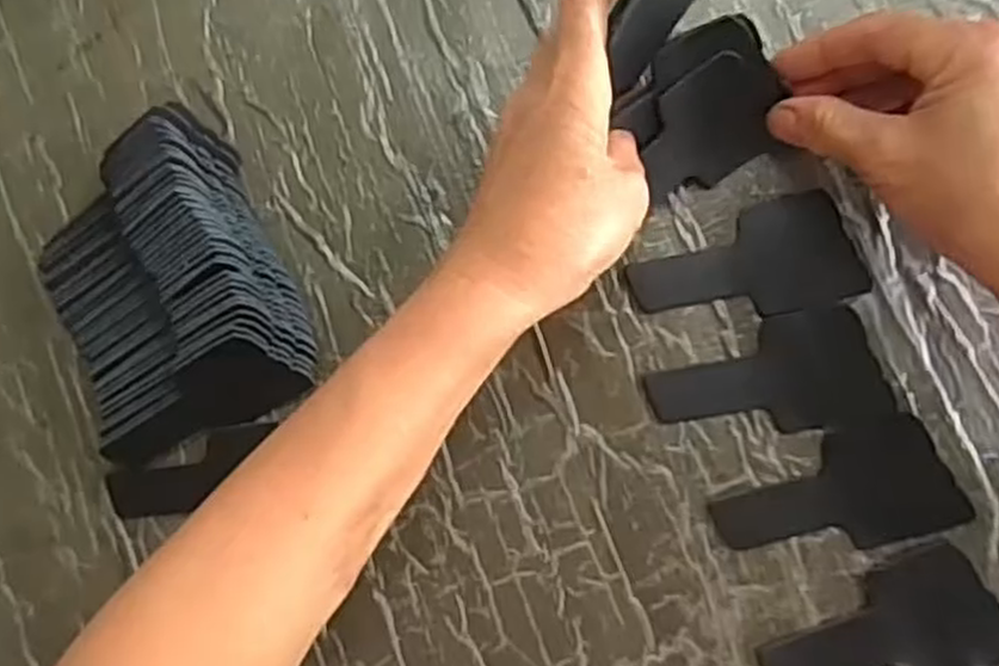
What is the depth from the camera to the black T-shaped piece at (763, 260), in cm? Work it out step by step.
Edge pixels: (629, 295), (852, 240)
Physical span parallel to the image plane ≈ 9.6 cm
Span in pixels = √((852 - 629)² + (295 - 240)²) = 230 px
Focal length ≈ 870 px
Distance = focal length × physical span / span in pixels = 870 × 9.6 / 230 = 36.3 cm
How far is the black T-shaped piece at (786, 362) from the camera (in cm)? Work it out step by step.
Edge pixels: (650, 407), (875, 357)
Physical span parallel to the image plane ≈ 9.4 cm
Span in pixels = √((875 - 650)² + (407 - 357)²) = 230 px
Distance = focal length × physical span / span in pixels = 870 × 9.4 / 230 = 35.6 cm
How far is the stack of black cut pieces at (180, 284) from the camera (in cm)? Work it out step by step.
Edge pixels: (136, 120), (251, 422)
Physical span parallel to the image plane ≈ 14.4 cm
Span in pixels = √((251 - 136)² + (422 - 120)²) = 323 px
Distance = focal length × physical span / span in pixels = 870 × 14.4 / 323 = 38.8 cm
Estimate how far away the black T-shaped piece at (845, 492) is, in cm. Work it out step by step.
Edge pixels: (710, 522), (947, 465)
Physical span parallel to the image plane ≈ 9.7 cm
Span in pixels = √((947 - 710)² + (522 - 465)²) = 244 px
Distance = focal length × physical span / span in pixels = 870 × 9.7 / 244 = 34.6 cm
